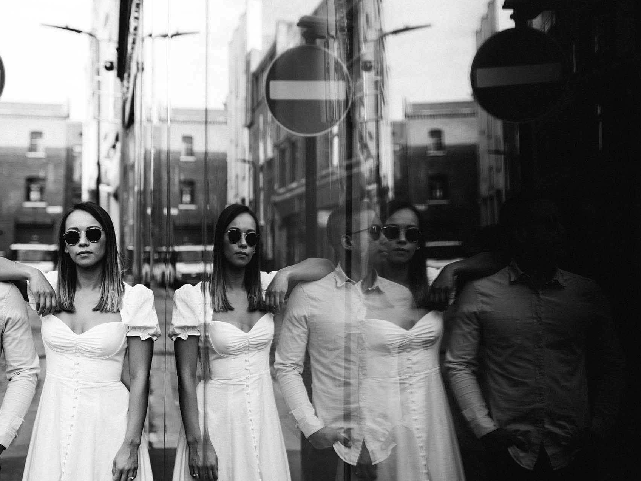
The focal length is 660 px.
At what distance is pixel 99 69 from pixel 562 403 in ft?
9.05

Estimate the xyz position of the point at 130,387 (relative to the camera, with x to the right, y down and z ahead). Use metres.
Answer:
(-0.74, 0.57, 2.55)

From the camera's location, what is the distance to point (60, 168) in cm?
301

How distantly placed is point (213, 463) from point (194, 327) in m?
0.56

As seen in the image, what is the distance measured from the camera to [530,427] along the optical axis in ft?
9.58

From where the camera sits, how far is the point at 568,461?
2936 mm

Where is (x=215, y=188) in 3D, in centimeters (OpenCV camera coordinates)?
(-49, -24, 301)

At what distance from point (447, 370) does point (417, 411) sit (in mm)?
225

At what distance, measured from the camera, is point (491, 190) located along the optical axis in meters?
3.05

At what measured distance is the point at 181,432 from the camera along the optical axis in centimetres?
274

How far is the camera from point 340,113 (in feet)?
10.1

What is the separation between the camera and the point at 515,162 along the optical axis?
305cm

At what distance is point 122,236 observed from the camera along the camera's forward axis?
311 centimetres

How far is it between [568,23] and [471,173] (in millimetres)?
785

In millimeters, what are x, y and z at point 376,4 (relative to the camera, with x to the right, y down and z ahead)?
(263, -1124, 3135)

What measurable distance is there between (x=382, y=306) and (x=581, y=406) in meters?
0.94

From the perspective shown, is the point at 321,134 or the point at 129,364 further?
the point at 321,134

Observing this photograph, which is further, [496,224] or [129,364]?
[496,224]

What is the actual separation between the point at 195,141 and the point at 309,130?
0.54m

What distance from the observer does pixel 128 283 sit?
9.00 feet

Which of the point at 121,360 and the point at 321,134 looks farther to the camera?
the point at 321,134
